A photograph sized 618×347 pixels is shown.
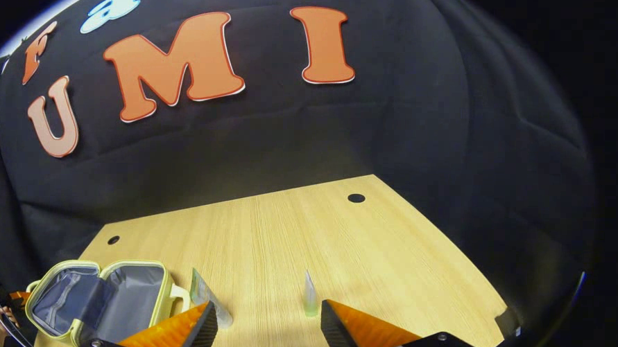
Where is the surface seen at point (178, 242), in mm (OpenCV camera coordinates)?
(-341, 202, 485)

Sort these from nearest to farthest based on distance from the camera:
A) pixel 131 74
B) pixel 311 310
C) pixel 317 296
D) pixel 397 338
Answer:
pixel 397 338 < pixel 311 310 < pixel 317 296 < pixel 131 74

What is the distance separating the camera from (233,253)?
1.474 ft

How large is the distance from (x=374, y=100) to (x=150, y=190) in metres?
0.748

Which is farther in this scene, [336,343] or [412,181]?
[412,181]

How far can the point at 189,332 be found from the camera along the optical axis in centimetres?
7.7

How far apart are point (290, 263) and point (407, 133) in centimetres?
57.7

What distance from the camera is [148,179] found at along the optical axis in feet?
1.805

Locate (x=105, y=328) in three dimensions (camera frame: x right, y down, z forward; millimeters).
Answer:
(-376, 328, 178)

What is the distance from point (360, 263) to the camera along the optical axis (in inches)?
15.81

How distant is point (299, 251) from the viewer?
1.469 ft

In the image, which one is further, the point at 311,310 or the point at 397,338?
the point at 311,310

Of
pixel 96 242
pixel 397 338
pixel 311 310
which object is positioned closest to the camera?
pixel 397 338

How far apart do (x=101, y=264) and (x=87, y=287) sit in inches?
8.10

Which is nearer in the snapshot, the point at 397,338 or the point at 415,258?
the point at 397,338

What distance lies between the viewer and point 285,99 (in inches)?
21.60

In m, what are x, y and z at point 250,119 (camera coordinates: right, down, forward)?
(-0.146, -0.164, 0.554)

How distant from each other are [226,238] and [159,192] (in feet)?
0.994

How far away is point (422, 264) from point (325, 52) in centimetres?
59.6

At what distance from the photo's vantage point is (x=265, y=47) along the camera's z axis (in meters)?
0.467

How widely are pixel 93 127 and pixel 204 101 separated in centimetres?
36.6

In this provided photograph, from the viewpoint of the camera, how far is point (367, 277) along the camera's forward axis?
1.199 ft

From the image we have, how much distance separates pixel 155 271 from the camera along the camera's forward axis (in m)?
0.322
